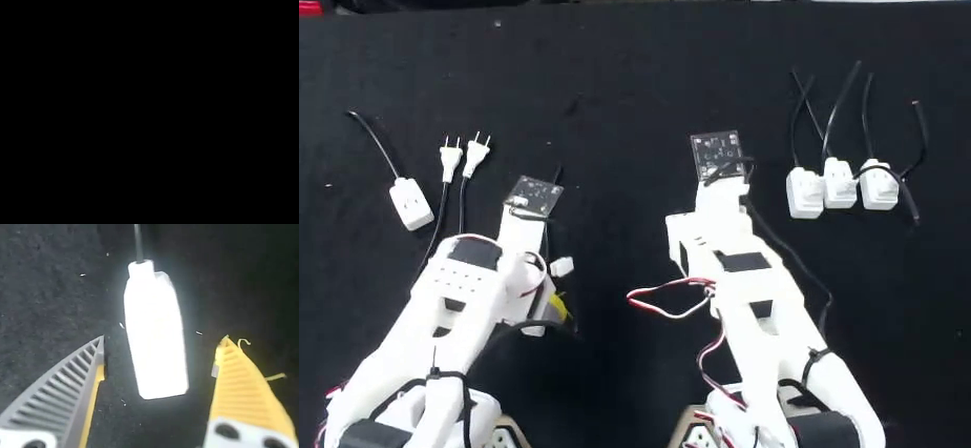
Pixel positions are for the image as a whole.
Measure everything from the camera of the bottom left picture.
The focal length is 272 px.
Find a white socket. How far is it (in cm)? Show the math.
Position in the image: (155, 340)
Edges: (143, 262), (166, 397)
Size in pixels = √((166 − 143)² + (397 − 262)²) = 137 px
True size ≈ 6.3 cm
Depth = focal length × true size ÷ size in pixels = 272 × 6.3 ÷ 137 = 12.5 cm
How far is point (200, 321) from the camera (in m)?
0.137
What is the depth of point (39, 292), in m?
0.132
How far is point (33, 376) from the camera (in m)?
0.148
